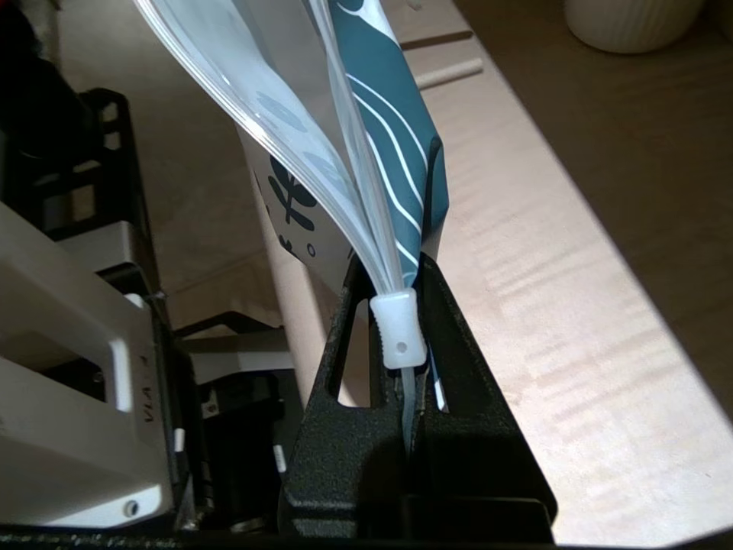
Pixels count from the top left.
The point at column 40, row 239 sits 31.2 centimeters from the camera.
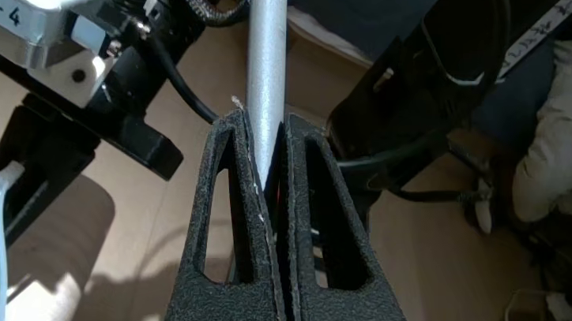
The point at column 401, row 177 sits 47.1 centimeters from the camera.
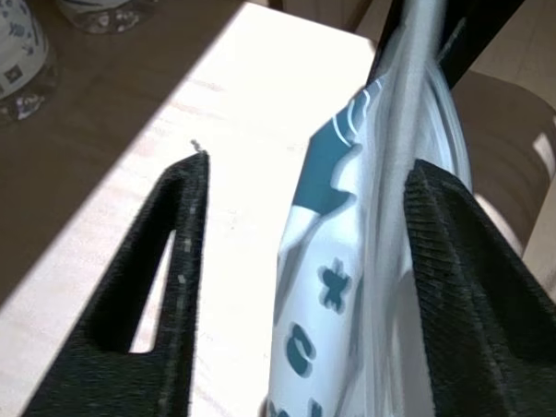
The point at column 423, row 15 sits 18.4 centimeters from the camera.
